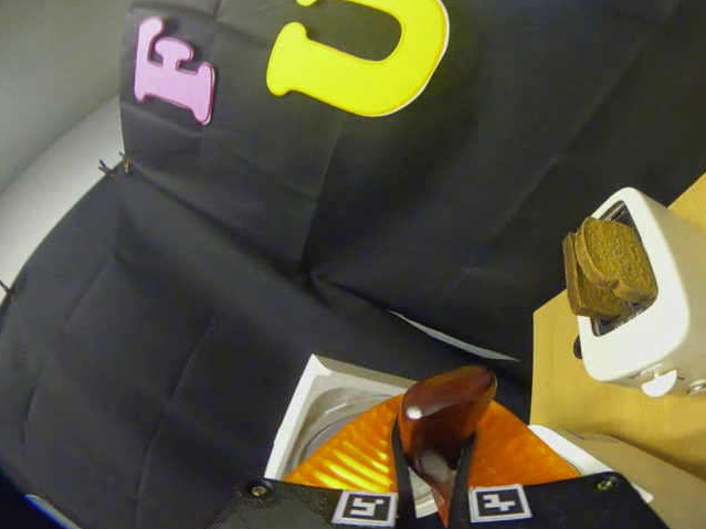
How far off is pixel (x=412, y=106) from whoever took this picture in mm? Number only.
534
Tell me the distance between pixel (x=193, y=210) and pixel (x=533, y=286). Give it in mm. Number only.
827
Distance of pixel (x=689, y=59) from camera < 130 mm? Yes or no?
no
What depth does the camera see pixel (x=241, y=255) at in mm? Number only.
836
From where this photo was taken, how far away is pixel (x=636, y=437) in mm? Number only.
281
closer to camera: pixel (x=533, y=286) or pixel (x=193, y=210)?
pixel (x=533, y=286)
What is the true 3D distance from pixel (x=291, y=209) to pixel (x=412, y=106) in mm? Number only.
360
